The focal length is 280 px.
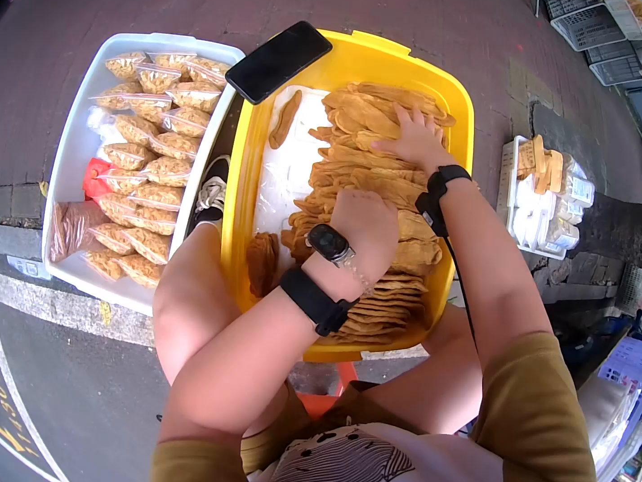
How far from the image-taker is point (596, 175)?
956 millimetres

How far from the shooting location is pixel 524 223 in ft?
2.327

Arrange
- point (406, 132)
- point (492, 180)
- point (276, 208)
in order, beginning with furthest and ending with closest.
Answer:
point (492, 180) > point (276, 208) > point (406, 132)

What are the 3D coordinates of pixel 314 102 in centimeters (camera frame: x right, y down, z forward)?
(-2.0, -31.4, 57.1)

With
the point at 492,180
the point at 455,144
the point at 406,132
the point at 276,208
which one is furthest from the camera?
the point at 492,180

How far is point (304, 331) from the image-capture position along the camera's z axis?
209mm

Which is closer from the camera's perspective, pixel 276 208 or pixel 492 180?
pixel 276 208

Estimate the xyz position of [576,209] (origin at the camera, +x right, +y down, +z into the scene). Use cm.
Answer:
(93.0, -13.8, 68.4)

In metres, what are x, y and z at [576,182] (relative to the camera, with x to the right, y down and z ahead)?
(0.834, -0.214, 0.604)

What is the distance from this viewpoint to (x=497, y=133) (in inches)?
31.15

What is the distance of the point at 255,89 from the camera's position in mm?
356

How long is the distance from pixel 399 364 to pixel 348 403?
66.8cm

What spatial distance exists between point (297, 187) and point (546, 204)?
81.6cm

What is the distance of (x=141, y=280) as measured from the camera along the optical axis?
1.719 ft

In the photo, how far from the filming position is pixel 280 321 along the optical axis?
0.671 feet

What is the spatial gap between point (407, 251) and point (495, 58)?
968 mm

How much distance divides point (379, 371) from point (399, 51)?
1.086 m

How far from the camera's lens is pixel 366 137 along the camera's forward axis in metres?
0.488

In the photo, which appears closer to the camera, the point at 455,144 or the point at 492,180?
the point at 455,144

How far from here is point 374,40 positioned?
0.401 meters

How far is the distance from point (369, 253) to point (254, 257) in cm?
35.6

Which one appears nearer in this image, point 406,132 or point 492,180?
point 406,132

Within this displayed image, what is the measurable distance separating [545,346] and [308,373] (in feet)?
3.061
